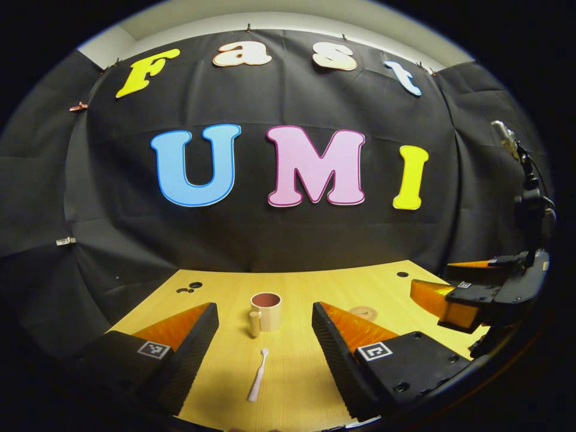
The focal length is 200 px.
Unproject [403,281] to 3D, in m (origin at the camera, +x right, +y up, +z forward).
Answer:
(0.468, -0.288, 0.626)

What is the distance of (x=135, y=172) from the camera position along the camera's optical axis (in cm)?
53.4

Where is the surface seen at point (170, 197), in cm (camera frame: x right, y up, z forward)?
(-40.6, 7.6, 57.9)

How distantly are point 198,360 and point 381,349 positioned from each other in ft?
0.335

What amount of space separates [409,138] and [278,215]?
2.172ft

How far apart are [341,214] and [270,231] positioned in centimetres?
26.3

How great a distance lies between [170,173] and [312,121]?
52.7 cm

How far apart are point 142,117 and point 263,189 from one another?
1.934ft

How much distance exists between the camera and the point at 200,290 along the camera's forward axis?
574 millimetres

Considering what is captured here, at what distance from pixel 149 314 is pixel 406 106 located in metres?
1.286

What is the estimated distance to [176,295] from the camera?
51.6 centimetres

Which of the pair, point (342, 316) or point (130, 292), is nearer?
point (342, 316)

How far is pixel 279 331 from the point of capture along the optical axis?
40.5cm

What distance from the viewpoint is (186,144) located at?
54.6cm

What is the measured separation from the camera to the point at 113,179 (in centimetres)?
51.6

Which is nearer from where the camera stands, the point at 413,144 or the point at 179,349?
the point at 179,349

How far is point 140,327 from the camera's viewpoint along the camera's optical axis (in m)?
0.312

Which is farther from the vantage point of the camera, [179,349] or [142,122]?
[142,122]

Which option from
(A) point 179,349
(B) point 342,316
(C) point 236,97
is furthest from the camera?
(C) point 236,97

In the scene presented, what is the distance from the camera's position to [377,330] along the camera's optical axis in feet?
0.293

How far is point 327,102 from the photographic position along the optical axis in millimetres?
571

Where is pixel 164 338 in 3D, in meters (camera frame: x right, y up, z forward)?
(-0.068, -0.081, 0.072)

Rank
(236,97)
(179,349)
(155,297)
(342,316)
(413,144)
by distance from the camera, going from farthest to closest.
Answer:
(413,144)
(236,97)
(155,297)
(342,316)
(179,349)
